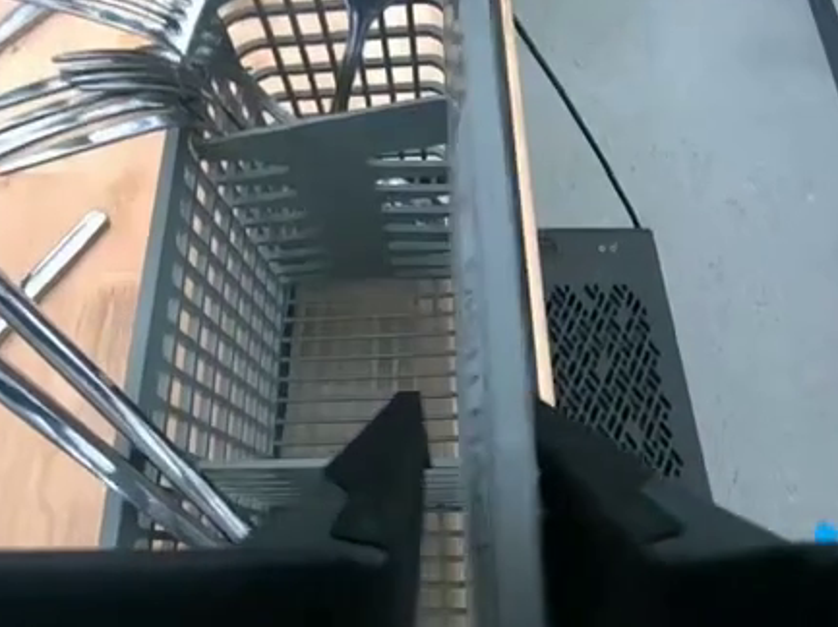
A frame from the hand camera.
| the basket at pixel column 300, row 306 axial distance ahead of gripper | 19.3 centimeters |
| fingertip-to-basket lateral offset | Left: 6.0 centimeters |
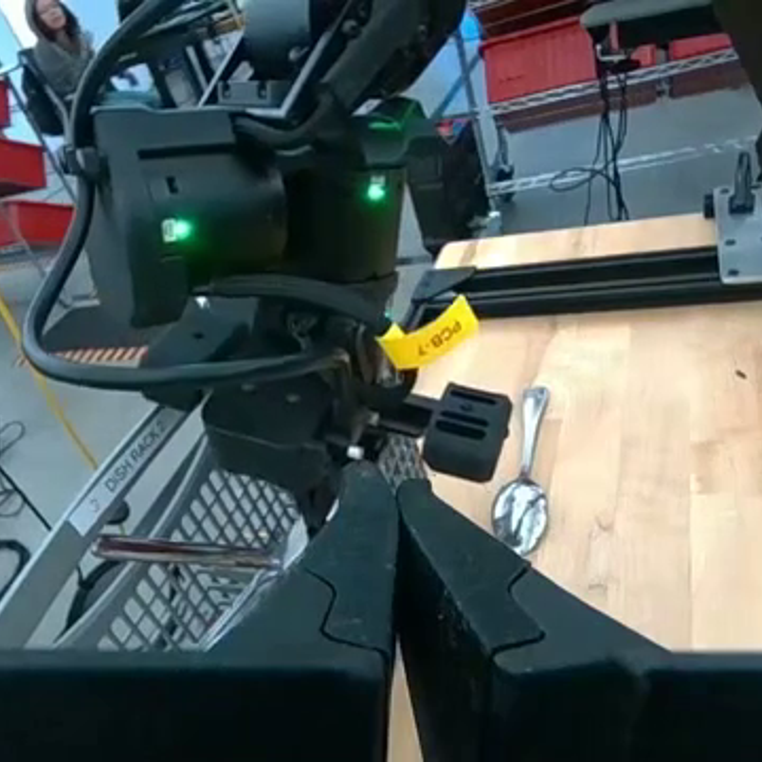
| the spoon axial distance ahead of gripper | 34.7 centimeters |
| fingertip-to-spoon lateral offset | Right: 12.0 centimeters |
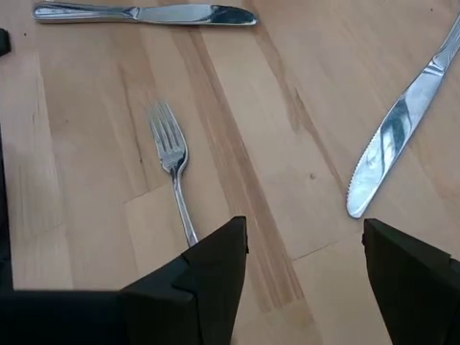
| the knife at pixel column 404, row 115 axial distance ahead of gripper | 9.6 centimeters |
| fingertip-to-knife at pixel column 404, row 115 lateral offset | Right: 6.8 centimeters |
